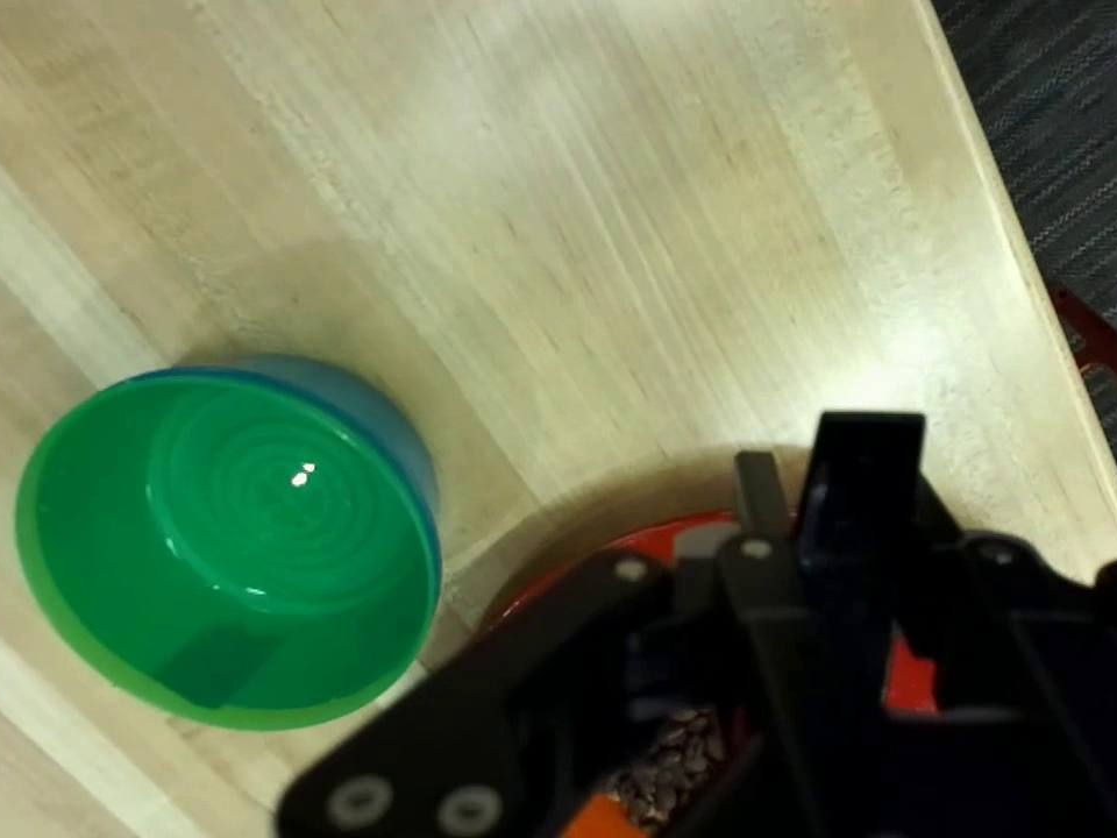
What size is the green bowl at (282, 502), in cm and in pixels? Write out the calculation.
Real size ≈ 12.2 cm
Opposite edges: (18, 551), (438, 537)
Size in pixels = √((438 - 18)² + (551 - 537)²) = 420 px
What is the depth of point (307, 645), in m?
0.296
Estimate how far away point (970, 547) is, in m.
0.129
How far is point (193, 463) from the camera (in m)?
0.282
